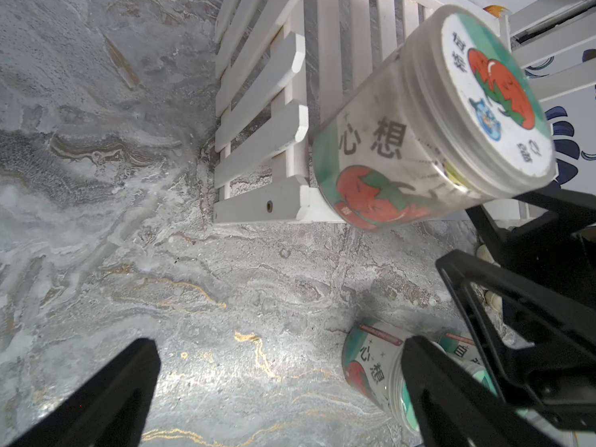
Is the spot at pixel (49, 226) more distant from the camera than 0.3 m?

No

Checking: how far is the spot at pixel (514, 383) from my camera right now in m?

0.151 m

Is the separation between the spot at pixel (92, 424) and the camera under 0.1 m?

Yes

how far between the spot at pixel (378, 392) and the spot at pixel (39, 217)
(in m)

0.348 m

Out of the spot at pixel (378, 392) and the spot at pixel (39, 20), which is closer in?

The spot at pixel (39, 20)

Depth estimate for the spot at pixel (39, 217), please. (in m)

0.201 m

